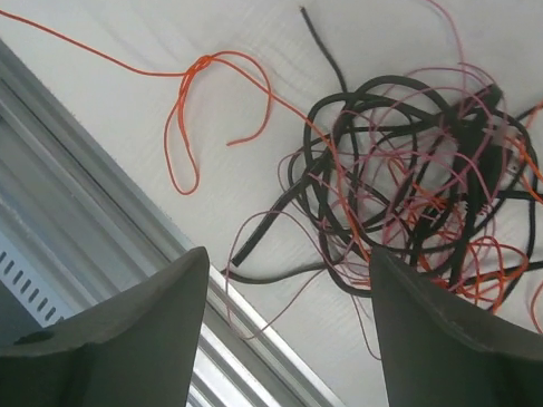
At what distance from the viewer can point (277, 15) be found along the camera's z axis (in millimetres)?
294

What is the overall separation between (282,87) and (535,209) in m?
0.181

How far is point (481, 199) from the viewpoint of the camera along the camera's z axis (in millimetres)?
249

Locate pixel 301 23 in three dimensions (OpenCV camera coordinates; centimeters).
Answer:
(2.0, -11.9, 29.1)

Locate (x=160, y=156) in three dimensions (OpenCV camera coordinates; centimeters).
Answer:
(-8.4, -3.5, 33.5)

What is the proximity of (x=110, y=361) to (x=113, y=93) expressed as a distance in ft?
0.996

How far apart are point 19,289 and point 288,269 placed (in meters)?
0.251

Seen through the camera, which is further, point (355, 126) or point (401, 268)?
point (355, 126)

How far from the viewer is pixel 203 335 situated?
34.4 centimetres

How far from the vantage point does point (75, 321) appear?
0.087 metres

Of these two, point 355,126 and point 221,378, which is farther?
point 221,378

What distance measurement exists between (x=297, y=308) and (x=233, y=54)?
187 millimetres

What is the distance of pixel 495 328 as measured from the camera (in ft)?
0.264

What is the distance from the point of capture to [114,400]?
74mm

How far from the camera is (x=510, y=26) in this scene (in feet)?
0.837

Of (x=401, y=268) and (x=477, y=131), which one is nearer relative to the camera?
(x=401, y=268)

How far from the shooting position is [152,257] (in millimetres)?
349

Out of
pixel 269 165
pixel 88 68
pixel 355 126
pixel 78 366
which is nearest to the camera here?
pixel 78 366

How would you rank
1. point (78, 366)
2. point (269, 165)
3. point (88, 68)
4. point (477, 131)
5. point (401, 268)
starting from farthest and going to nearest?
point (88, 68) > point (269, 165) > point (477, 131) > point (401, 268) > point (78, 366)

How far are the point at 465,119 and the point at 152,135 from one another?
0.220 metres

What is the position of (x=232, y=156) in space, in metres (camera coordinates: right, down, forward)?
(-0.028, -0.034, 0.317)

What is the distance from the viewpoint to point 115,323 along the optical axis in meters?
0.084

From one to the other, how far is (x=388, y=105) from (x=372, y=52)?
3.6 centimetres
